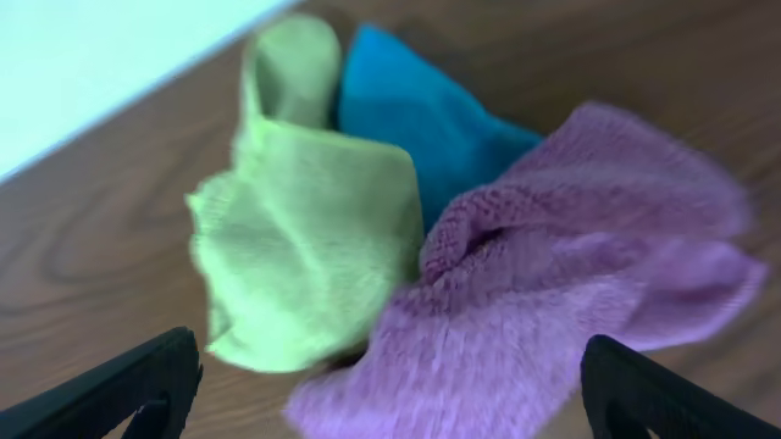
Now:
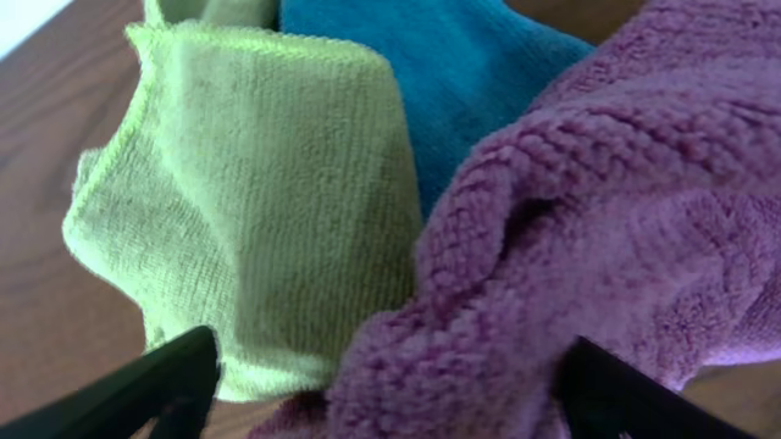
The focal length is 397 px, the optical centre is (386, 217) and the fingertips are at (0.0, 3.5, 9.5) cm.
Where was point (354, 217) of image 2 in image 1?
[386, 240]
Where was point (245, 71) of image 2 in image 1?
[330, 156]
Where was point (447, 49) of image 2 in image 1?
[446, 142]
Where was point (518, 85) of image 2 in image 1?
[491, 165]
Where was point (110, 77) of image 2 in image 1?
[192, 138]
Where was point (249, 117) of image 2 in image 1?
[330, 182]
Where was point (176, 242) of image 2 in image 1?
[272, 252]
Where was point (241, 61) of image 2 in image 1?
[328, 151]
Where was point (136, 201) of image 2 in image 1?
[246, 226]
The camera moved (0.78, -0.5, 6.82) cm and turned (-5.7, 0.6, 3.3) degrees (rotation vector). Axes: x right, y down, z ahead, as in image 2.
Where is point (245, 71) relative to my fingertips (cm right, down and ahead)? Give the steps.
Match in image 1: (330, 156)
Lens distortion: small
Without the rotation = (330, 156) rotated by (5.7, -0.6, -3.3) degrees = (320, 118)
Shift in x = 320 - 245 = 75 px
Pixels from centre = 320 - 386 = -66 px
Depth = (focal length × move right - pixels from centre × move ahead) / shift = (397 × 0.78 - (-66) × 6.82) / 75 = (309.66 - (-450.12)) / 75 = 759.78 / 75 = 10.1 cm
Right of the camera = (x - centre x) × depth / focal length = (245 - 386) × 10.1 / 397 = -3.6 cm
Down from the camera = (y - centre y) × depth / focal length = (71 - 217) × 10.1 / 397 = -3.7 cm
Offset = (right, down, depth) - fingertips = (-3.6, -3.7, 10.1) - (0.0, 3.5, 9.5) = (-3.6, -7.2, 0.6) cm
Is that point where the fingertips would close? no
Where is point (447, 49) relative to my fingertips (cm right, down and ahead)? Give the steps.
Match in image 1: (446, 142)
Lens distortion: small
Without the rotation = (446, 142) rotated by (5.7, -0.6, -3.3) degrees = (438, 97)
Shift in y = 97 - 49 = 48 px
Pixels from centre = 97 - 217 = -120 px
Depth = (focal length × move down - pixels from centre × move ahead) / shift = (397 × (-0.5) - (-120) × 6.82) / 48 = (-198.5 - (-818.4)) / 48 = 619.9 / 48 = 12.9 cm
Right of the camera = (x - centre x) × depth / focal length = (447 - 386) × 12.9 / 397 = 2.0 cm
Down from the camera = (y - centre y) × depth / focal length = (49 - 217) × 12.9 / 397 = -5.5 cm
Offset = (right, down, depth) - fingertips = (2.0, -5.5, 12.9) - (0.0, 3.5, 9.5) = (2.0, -9.0, 3.4) cm
Is that point where the fingertips would close? no
